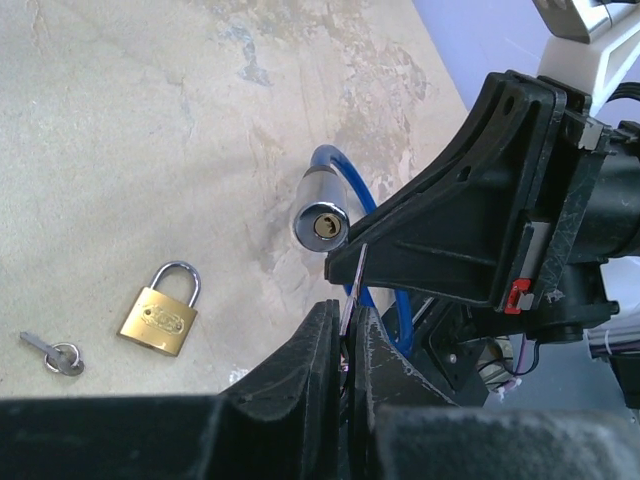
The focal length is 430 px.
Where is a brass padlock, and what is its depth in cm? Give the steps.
Pixel: (157, 325)
Opposite edges: (141, 293), (194, 319)
Span in pixels = √((194 - 141)² + (319 - 293)²) = 59 px
Real span ≈ 3.5 cm
Depth = focal length · real span / span in pixels = 430 · 3.5 / 59 = 25.5 cm
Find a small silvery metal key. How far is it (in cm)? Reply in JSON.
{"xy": [63, 359], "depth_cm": 22.4}
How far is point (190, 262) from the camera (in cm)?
29.1
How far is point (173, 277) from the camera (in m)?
0.280
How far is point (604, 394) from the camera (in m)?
0.726
